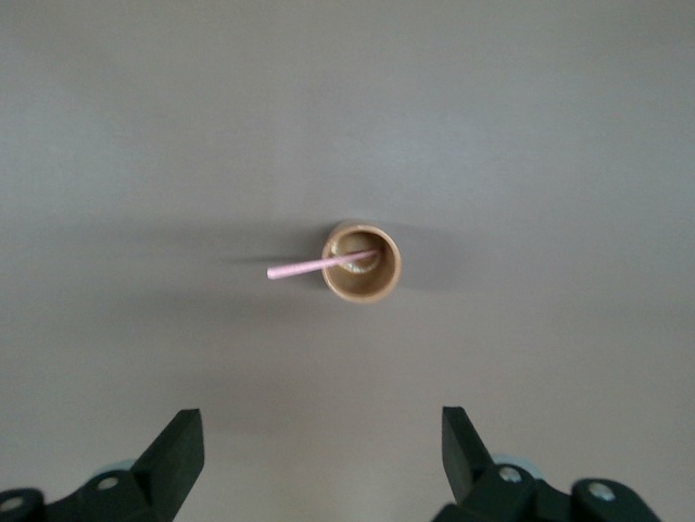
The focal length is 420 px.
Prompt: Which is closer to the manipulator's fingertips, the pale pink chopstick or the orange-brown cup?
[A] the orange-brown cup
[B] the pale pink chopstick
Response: B

